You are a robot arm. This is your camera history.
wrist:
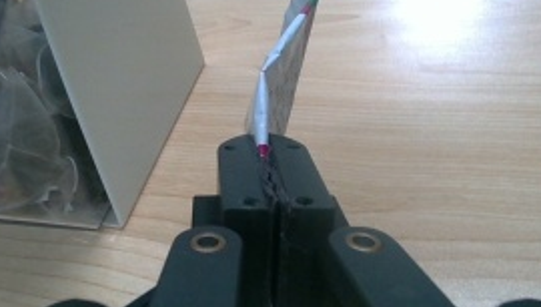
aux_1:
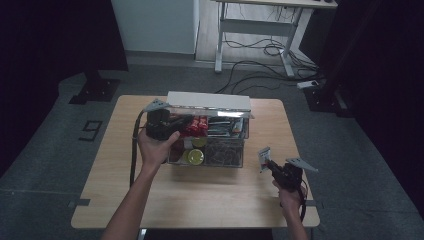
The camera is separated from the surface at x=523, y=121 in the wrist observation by 21.1cm.
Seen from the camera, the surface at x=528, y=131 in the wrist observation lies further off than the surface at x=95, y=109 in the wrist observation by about 3.0cm.
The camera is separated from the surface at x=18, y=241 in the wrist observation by 20.9cm.
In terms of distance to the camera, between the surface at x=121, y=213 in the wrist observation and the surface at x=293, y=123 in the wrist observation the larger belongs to the surface at x=293, y=123 in the wrist observation.
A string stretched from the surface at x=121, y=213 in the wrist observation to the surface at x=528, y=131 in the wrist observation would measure 18.9cm.
